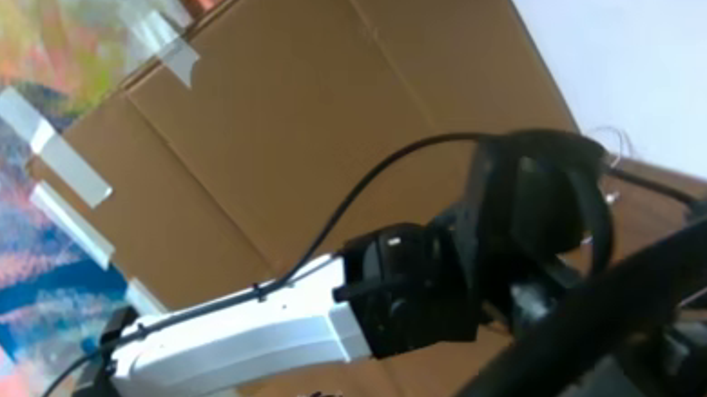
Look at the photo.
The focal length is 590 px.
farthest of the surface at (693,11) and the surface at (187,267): the surface at (187,267)
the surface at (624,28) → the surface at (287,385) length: 79.4cm
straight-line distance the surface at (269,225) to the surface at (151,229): 21.0cm
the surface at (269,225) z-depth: 105.6cm
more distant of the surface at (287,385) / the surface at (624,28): the surface at (287,385)
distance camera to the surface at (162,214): 99.9cm
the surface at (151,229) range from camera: 100.1cm
